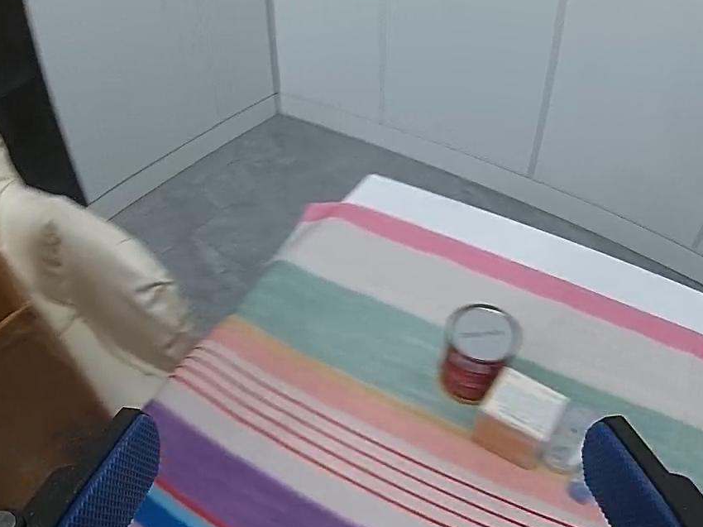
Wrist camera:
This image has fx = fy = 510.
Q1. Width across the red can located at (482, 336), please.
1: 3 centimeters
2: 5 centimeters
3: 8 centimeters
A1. 2

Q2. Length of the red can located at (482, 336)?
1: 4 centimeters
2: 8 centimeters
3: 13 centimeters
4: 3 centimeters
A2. 2

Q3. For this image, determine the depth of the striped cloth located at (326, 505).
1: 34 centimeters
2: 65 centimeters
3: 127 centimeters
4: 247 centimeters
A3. 1

